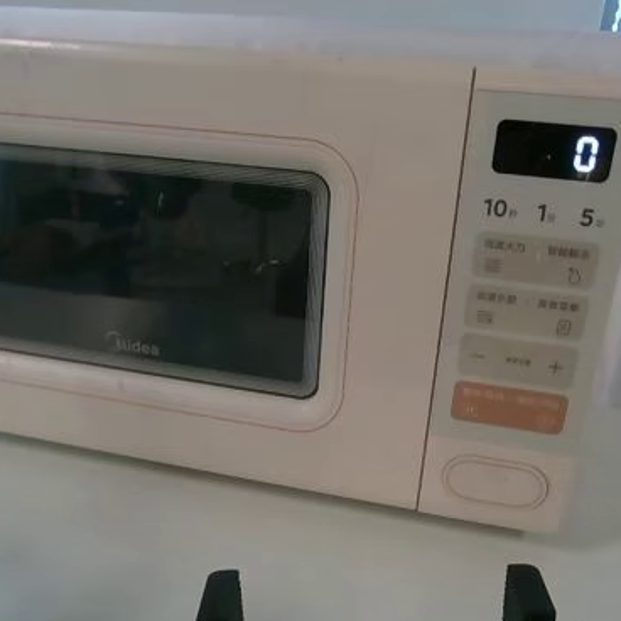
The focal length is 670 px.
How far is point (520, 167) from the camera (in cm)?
30.3
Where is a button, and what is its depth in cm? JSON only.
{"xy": [495, 483], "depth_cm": 36.4}
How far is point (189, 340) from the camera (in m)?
0.379
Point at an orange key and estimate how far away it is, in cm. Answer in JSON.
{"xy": [510, 407], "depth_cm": 34.6}
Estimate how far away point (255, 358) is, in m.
0.374
